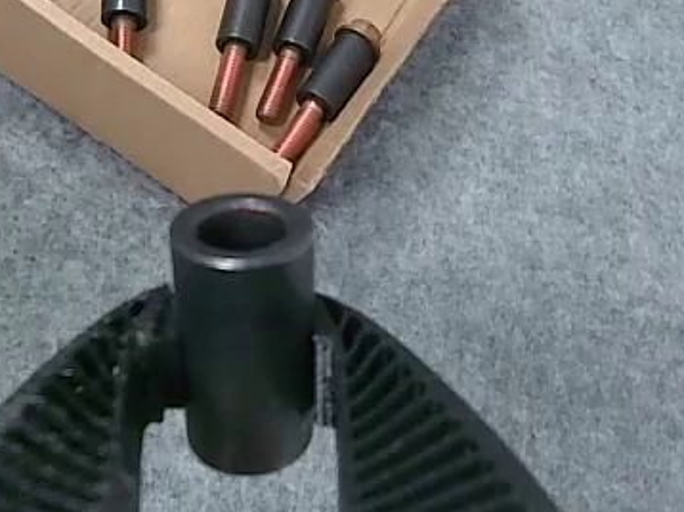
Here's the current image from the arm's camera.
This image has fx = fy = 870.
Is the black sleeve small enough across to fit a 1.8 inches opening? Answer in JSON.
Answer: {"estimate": true}
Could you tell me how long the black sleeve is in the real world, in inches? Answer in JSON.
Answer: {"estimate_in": 1.7}
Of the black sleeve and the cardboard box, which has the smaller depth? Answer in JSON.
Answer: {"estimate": "black sleeve"}
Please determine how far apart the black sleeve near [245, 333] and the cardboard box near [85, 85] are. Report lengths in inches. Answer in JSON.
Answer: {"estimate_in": 7.4}
